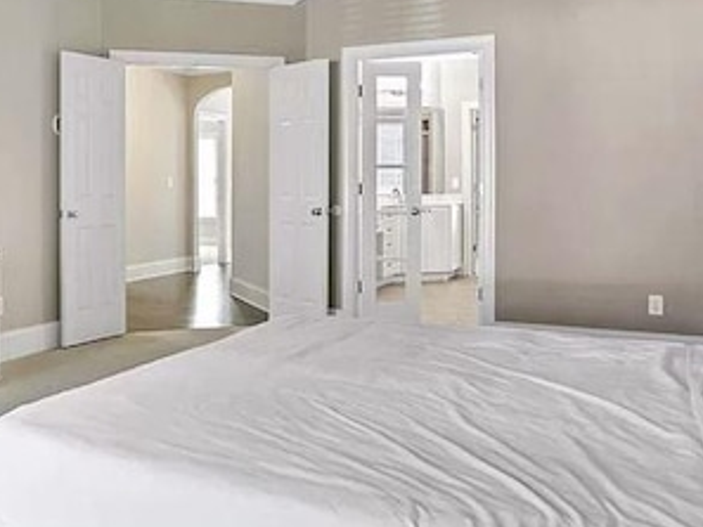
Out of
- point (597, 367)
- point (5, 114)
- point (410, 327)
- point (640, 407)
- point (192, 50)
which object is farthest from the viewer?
point (192, 50)

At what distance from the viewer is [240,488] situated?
146 cm

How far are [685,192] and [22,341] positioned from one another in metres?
4.04

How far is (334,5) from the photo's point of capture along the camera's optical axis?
18.5 feet

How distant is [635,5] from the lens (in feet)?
16.3

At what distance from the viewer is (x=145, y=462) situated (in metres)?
1.54

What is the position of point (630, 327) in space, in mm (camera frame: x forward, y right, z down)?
(5105, 1589, 360)

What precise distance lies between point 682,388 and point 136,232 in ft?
24.5

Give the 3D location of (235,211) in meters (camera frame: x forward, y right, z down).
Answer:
(8.06, -1.19, -0.53)

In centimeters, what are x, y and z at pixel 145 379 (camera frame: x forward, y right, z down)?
(212, -56, 31)

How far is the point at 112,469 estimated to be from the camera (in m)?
1.54

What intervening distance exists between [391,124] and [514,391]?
13.1 feet

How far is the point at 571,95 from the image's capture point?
16.9ft

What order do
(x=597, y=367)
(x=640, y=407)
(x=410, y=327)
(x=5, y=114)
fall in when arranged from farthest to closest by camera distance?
(x=5, y=114) > (x=410, y=327) > (x=597, y=367) > (x=640, y=407)

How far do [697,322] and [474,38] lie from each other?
213 centimetres

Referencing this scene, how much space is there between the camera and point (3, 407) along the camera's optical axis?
12.3 ft

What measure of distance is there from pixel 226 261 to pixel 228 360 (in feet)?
27.7

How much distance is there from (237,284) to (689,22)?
4605mm

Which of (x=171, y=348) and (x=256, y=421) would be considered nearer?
(x=256, y=421)

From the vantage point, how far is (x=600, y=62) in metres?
5.05

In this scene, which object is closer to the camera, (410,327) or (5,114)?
(410,327)

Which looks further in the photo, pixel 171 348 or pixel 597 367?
pixel 171 348

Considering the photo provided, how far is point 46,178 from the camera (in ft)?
16.6
